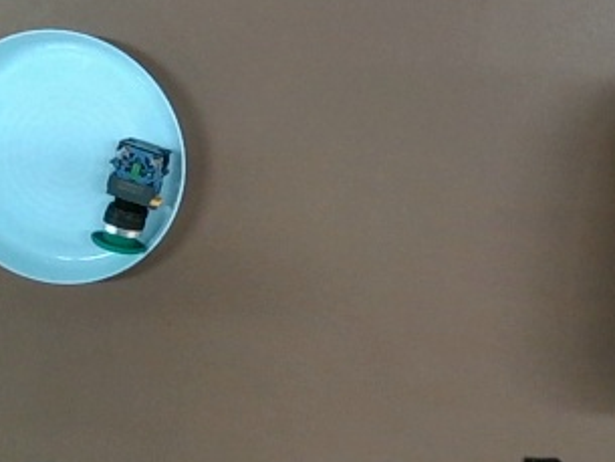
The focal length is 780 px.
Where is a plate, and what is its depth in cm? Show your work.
Pixel: (37, 111)
Edge pixels: (58, 31), (58, 283)
Size in pixels = 283 - 31 = 252 px
Physical size: about 18.4 cm
Depth = focal length * physical size / size in pixels = 780 * 18.4 / 252 = 57.0 cm
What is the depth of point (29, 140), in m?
0.57
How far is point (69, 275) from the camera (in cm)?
57.6
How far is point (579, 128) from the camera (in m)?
0.56
